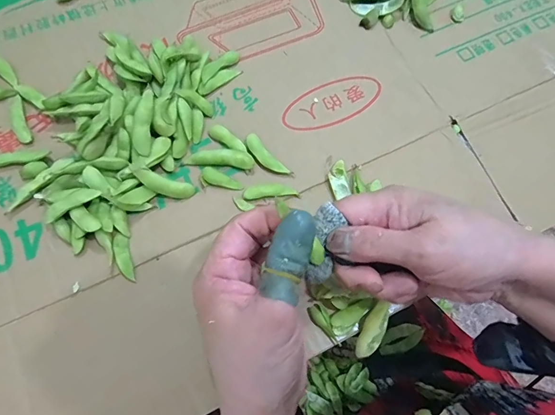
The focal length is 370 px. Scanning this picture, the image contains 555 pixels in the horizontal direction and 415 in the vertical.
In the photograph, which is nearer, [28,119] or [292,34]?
[28,119]

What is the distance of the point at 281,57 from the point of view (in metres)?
0.349

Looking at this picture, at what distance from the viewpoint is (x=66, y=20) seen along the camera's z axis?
351 millimetres

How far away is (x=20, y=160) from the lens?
29.4 centimetres

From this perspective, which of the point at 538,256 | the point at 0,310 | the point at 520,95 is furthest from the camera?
the point at 520,95

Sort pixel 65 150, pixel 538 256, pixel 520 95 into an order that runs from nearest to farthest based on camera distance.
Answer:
pixel 538 256
pixel 65 150
pixel 520 95

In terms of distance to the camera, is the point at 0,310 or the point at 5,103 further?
the point at 5,103

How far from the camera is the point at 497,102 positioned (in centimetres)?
33.6

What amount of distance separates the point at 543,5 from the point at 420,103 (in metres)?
0.175

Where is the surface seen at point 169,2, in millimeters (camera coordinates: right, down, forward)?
(-107, -203, 365)

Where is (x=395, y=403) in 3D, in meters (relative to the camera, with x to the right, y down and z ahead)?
(0.131, 0.217, 0.408)

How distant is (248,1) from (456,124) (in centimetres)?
23.4

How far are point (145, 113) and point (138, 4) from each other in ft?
0.486

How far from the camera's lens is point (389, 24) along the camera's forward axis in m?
0.363

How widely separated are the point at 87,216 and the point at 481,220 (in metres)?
0.260

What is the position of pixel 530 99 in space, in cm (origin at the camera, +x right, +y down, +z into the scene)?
(23.2, -9.9, 34.2)

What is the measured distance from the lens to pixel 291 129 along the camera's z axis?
324 millimetres

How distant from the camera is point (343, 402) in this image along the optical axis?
45.7 cm

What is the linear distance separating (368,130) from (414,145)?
4.2 cm

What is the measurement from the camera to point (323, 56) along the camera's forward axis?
35.4 centimetres

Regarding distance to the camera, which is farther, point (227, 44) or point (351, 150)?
point (227, 44)

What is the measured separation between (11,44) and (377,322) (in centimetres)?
39.6

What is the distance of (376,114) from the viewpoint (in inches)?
13.16
